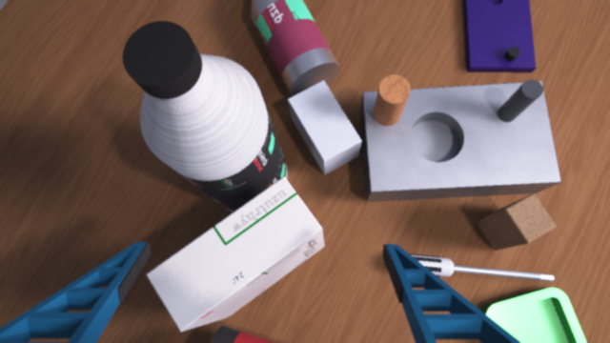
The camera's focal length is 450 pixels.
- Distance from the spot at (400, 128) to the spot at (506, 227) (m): 0.105 m
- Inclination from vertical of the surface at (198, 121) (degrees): 27 deg
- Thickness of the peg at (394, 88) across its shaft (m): 0.022 m
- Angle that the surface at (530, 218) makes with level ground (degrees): 0 deg
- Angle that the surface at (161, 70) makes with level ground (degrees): 0 deg
